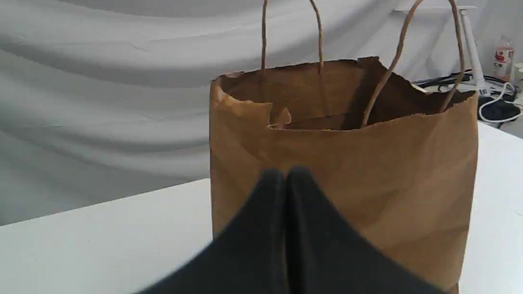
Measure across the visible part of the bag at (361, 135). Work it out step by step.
Physical size ≈ 23.9 cm
Endpoints: (209, 126), (478, 143)
Size in the image = √((478 - 209)² + (143 - 126)²) = 270 px
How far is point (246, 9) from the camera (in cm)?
132.2
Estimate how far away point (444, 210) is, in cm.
38.5
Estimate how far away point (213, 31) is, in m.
1.312
